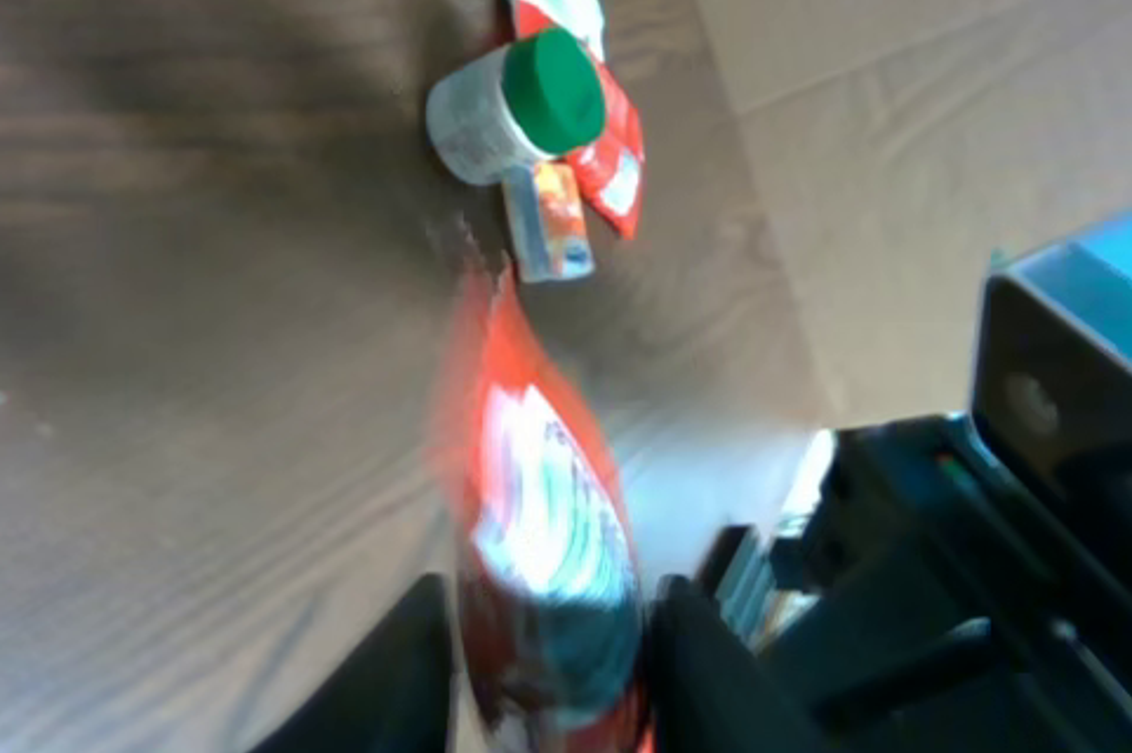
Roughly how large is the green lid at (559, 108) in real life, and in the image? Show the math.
Actual size ≈ 6.0 cm
Edge pixels: (531, 38), (575, 147)
Size in pixels = √((575 - 531)² + (147 - 38)²) = 118 px
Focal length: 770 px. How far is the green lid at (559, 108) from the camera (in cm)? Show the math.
Distance from the camera = focal length × actual size / size in pixels = 770 × 6.0 / 118 = 39.2 cm
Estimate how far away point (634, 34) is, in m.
0.71
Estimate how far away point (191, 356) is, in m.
0.30
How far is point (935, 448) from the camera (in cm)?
16.0
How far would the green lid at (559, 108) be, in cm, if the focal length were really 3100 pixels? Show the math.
Distance from the camera = focal length × actual size / size in pixels = 3100 × 6.0 / 118 = 157.6 cm
